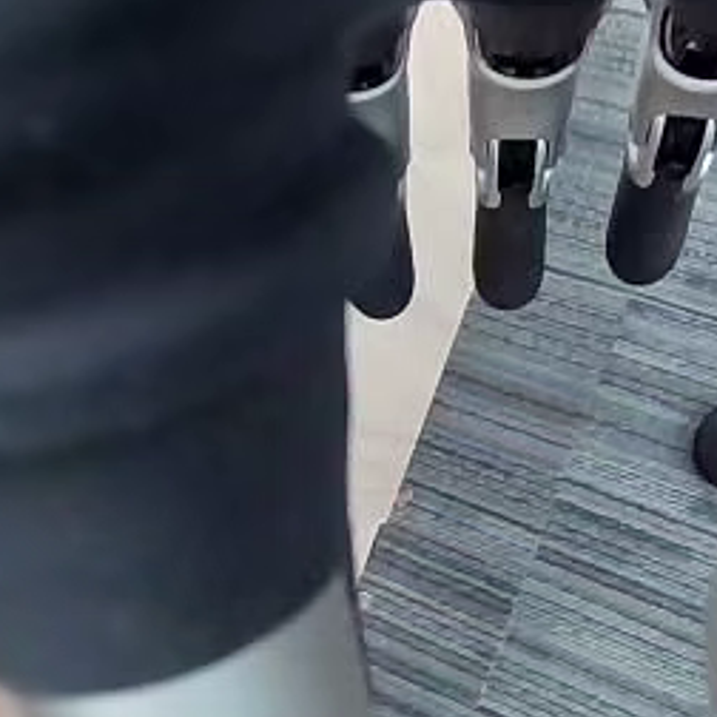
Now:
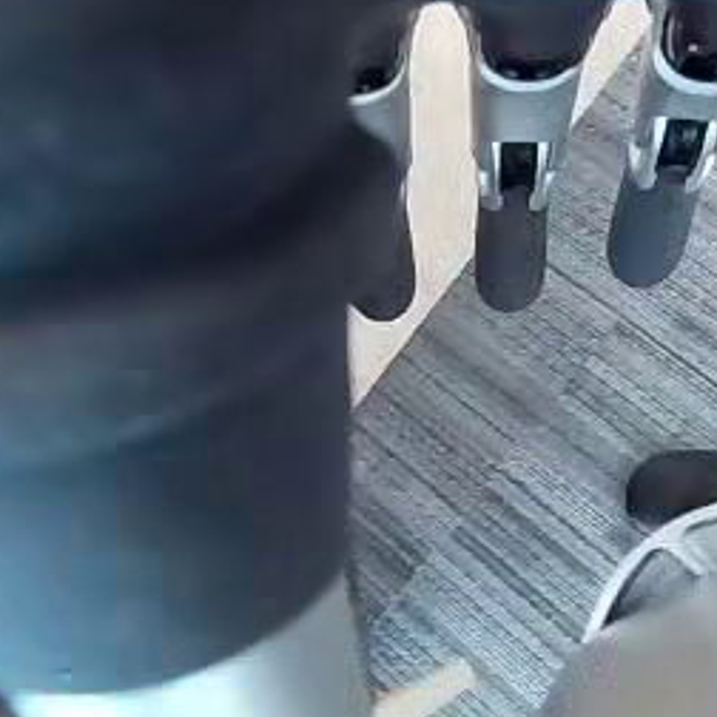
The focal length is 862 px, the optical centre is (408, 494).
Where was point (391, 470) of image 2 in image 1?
[456, 513]
